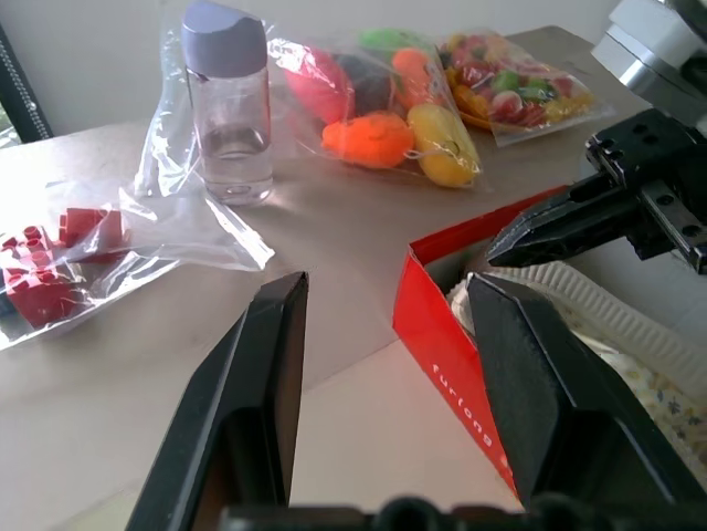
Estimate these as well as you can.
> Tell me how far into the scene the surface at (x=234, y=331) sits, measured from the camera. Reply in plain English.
Judging by eye, the surface at (x=234, y=331) is 0.075 meters from the camera.
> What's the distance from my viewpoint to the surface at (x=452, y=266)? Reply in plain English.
The estimated depth of the surface at (x=452, y=266) from the camera is 0.279 meters.
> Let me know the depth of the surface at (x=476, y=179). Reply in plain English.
From where the picture was taken, the surface at (x=476, y=179) is about 0.407 meters away.
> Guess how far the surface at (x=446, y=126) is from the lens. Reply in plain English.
The camera is separated from the surface at (x=446, y=126) by 0.387 meters.
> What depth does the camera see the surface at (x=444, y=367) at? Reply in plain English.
Seen from the camera, the surface at (x=444, y=367) lies at a depth of 0.247 meters.
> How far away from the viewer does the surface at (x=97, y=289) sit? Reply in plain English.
In camera coordinates, the surface at (x=97, y=289) has a depth of 0.276 meters.
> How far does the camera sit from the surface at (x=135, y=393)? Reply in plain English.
The camera sees the surface at (x=135, y=393) at a depth of 0.253 meters.
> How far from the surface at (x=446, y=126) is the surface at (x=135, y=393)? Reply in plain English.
Taking depth into account, the surface at (x=135, y=393) and the surface at (x=446, y=126) are 0.319 meters apart.
